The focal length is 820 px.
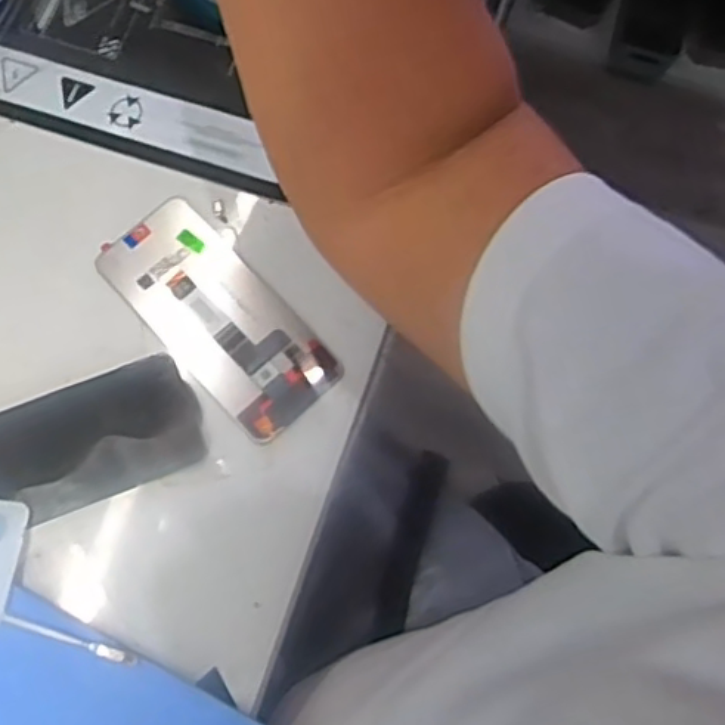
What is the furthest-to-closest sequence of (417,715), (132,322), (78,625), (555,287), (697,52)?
1. (697,52)
2. (132,322)
3. (78,625)
4. (417,715)
5. (555,287)

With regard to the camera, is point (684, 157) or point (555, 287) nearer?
point (555, 287)

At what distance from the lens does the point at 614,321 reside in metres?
0.260

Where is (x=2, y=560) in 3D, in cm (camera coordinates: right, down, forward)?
(-20.7, 11.3, 45.4)

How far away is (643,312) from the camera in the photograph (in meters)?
0.259

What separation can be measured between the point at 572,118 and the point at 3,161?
1.201 metres

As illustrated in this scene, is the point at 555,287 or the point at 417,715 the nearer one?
the point at 555,287

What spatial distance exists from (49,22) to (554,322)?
45.8 centimetres

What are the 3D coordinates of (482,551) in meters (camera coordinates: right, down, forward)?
(0.085, 0.137, 0.609)

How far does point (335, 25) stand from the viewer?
0.267 meters

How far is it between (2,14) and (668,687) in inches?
22.31

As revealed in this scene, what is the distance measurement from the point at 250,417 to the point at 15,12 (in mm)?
335

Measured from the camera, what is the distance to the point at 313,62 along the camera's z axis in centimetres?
27.5

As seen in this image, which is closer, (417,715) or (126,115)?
(417,715)

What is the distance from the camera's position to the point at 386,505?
0.660 m

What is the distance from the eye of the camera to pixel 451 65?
28.2cm

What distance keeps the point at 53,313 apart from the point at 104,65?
0.587ft

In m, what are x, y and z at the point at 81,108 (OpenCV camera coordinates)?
(-0.189, -0.171, 0.535)

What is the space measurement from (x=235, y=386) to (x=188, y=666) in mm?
161

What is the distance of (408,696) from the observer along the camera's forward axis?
1.324ft

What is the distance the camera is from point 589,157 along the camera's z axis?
1.549 m

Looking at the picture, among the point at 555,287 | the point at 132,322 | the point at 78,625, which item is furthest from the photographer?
the point at 132,322

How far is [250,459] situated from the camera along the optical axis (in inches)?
18.91
